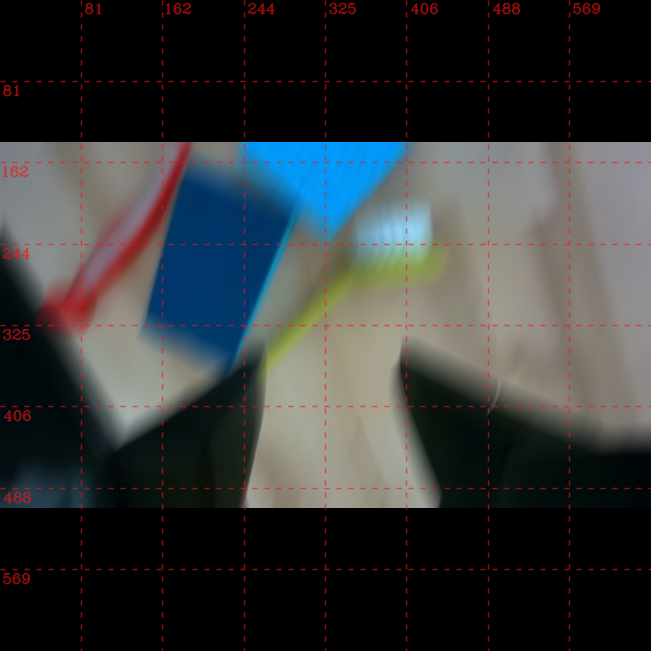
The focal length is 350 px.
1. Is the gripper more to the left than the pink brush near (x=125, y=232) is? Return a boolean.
false
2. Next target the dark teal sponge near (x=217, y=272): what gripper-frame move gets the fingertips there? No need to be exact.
Travel 61 millimeters left, 7 millimeters up and 101 millimeters forward.
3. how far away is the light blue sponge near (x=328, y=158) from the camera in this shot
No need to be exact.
168 millimeters or so.
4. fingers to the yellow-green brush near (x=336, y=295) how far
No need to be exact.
approx 79 millimeters
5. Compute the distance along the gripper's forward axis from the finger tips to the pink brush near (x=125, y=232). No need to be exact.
About 101 millimeters along the axis.
